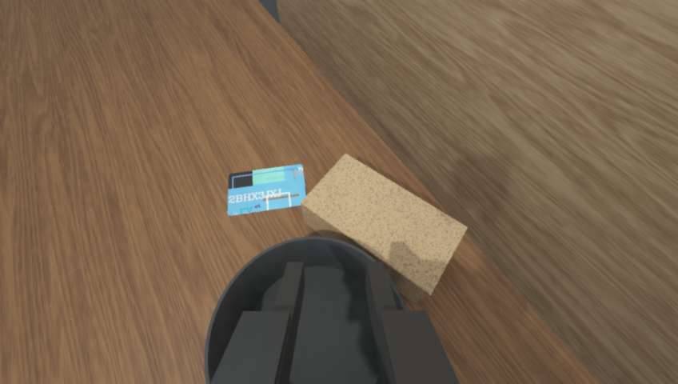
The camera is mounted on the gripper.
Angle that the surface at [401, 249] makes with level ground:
0 degrees
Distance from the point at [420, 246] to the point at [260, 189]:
183 millimeters
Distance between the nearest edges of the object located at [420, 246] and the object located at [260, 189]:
14 millimeters
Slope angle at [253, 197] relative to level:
0 degrees
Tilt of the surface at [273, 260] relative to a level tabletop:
89 degrees
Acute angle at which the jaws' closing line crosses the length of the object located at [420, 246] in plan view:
37 degrees
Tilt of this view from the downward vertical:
29 degrees
